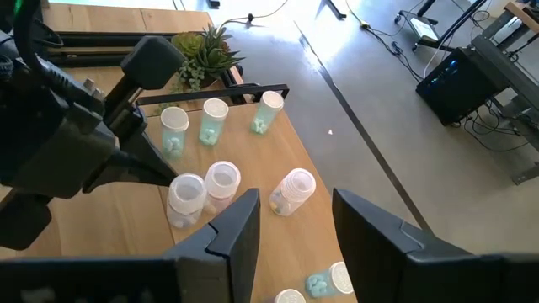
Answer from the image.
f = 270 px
### what move in the camera's directions, left/right, up/down and forward/back, gets the plastic cup at (x=174, y=118) to where the white cap at (x=341, y=281) is? (Unit: m)
right: 0.156 m; down: 0.146 m; back: 0.031 m

### The plastic cup is where the white bottle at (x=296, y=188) has to end up. Which way does it move, left or right?
left

### Using the white bottle as the origin, is the white cap at (x=341, y=281) up or down along the image's vertical axis?
down

